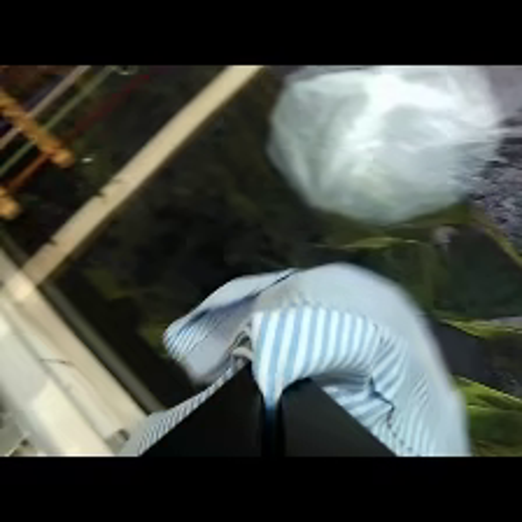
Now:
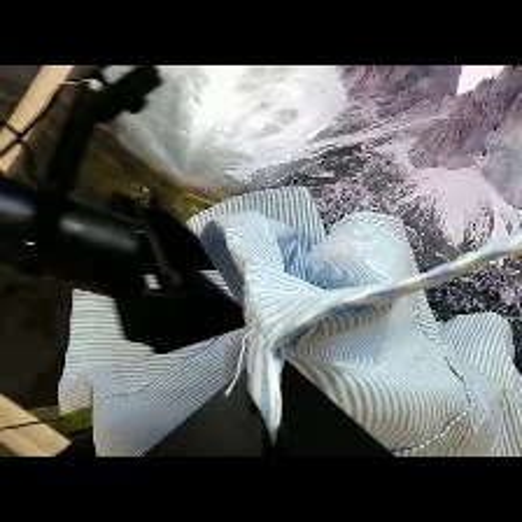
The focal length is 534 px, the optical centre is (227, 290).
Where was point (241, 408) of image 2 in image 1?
on the gripper
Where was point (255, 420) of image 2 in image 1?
on the gripper
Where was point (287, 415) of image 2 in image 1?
on the gripper
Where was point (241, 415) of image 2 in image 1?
on the gripper
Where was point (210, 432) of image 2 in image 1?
on the gripper
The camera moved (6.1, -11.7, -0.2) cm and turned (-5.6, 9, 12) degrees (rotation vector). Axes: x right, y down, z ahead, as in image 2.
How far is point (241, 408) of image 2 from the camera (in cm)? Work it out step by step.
Same point in image 1: it moves with the camera, so can't triangulate
Estimated depth ≈ 12.5 cm
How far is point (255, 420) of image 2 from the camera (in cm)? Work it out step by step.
Same point in image 1: it moves with the camera, so can't triangulate
Estimated depth ≈ 12.0 cm
